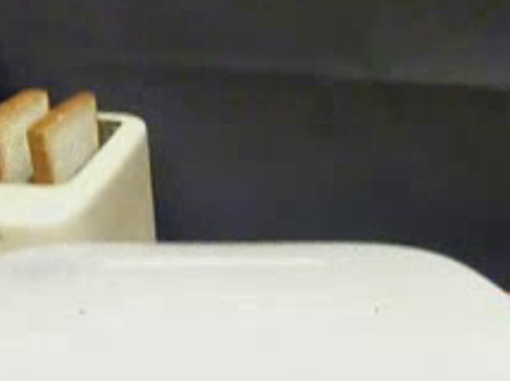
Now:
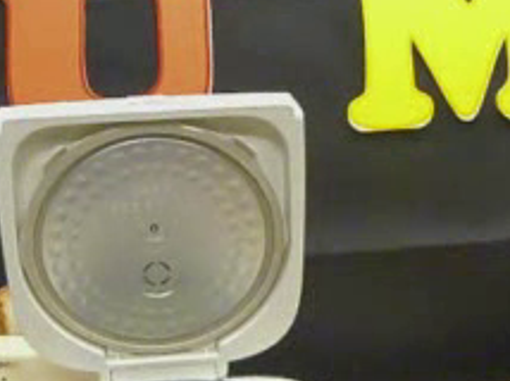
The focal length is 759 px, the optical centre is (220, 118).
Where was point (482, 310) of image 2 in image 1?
out of view
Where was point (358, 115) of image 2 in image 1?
out of view
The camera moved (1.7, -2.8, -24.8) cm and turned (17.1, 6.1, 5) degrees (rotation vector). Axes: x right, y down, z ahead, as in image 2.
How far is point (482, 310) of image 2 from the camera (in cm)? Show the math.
In image 1: out of view, so can't triangulate
Depth ≈ 93.6 cm
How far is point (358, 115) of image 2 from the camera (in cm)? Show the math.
In image 1: out of view, so can't triangulate
Depth ≈ 98.1 cm
